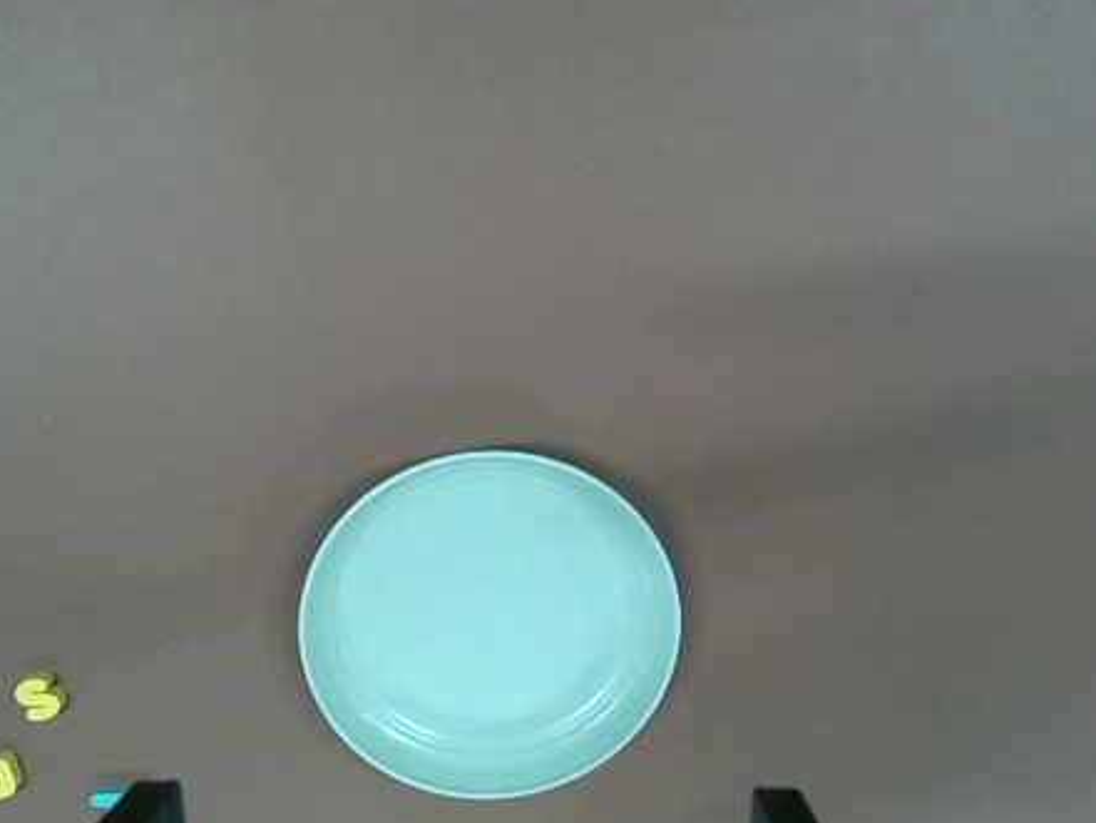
Ignore everything else; how wide is the blue plate seen at <488, 627>? Answer: 0.198 meters
distance from camera to the blue plate seen at <488, 627>? Answer: 0.522 meters
